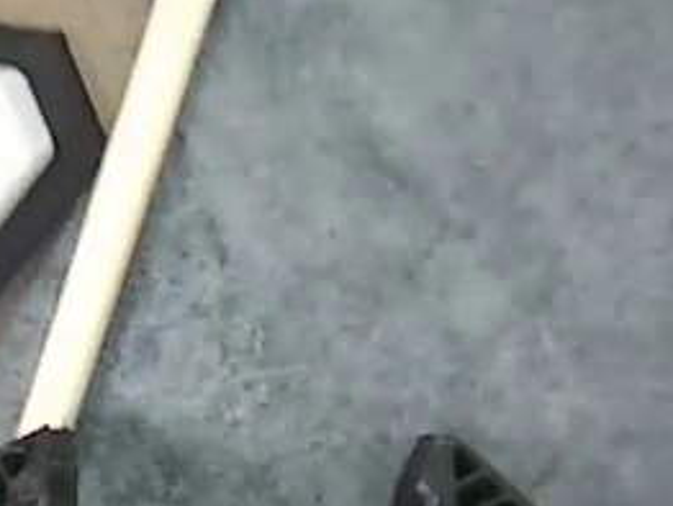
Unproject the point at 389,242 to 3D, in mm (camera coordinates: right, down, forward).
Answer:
(6, -1, 127)

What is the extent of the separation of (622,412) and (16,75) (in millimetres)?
75

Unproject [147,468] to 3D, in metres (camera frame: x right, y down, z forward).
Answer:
(-0.022, 0.025, 0.131)

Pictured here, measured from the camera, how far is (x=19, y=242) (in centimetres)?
12.1

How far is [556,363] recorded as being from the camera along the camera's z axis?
0.131 metres

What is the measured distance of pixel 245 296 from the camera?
12.8 centimetres

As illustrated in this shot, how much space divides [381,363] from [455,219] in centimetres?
1.8

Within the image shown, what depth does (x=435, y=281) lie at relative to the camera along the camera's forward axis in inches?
5.06

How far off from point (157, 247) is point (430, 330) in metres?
0.031

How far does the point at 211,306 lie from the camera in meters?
0.128

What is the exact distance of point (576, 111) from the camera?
0.125m

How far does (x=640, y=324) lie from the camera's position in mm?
131

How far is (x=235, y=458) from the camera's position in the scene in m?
0.132

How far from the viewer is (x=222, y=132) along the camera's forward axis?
0.407ft

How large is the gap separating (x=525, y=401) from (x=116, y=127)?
0.054 meters

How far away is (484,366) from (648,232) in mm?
22

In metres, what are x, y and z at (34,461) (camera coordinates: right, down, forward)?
(-0.032, 0.022, 0.119)

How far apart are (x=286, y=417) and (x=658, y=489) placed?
4.2cm
